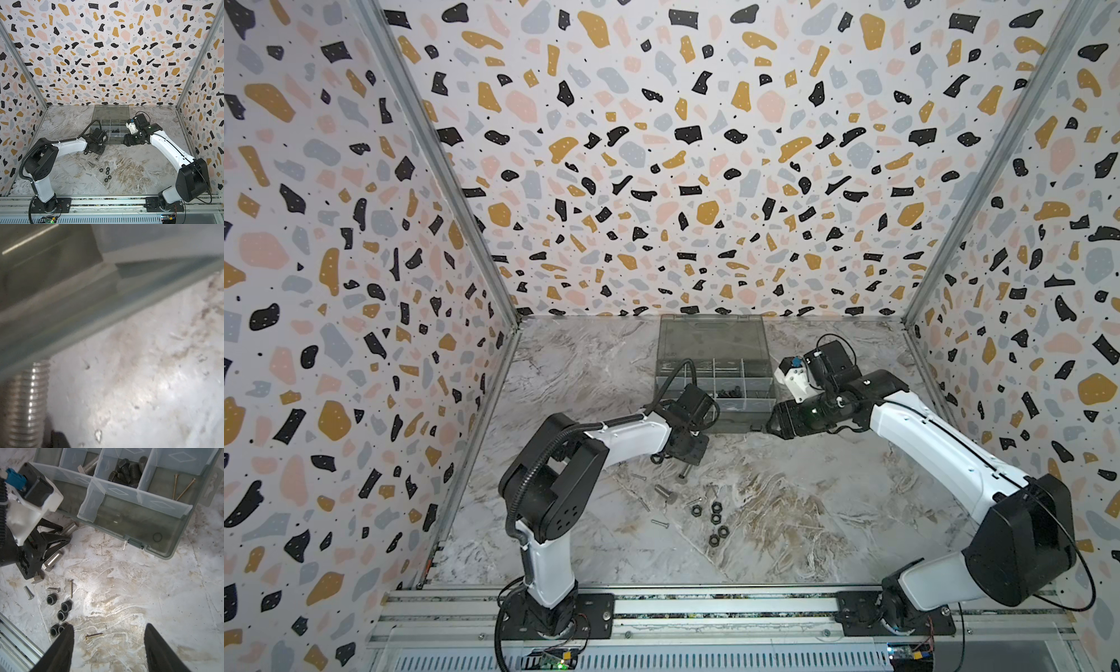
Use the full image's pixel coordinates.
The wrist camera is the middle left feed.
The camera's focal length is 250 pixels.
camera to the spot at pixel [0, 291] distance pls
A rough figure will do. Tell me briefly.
Somewhere near 8 centimetres.
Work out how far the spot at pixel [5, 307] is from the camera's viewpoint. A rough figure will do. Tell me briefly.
Its depth is about 9 centimetres.
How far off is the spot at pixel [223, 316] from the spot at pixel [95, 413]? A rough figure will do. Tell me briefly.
Roughly 6 centimetres.
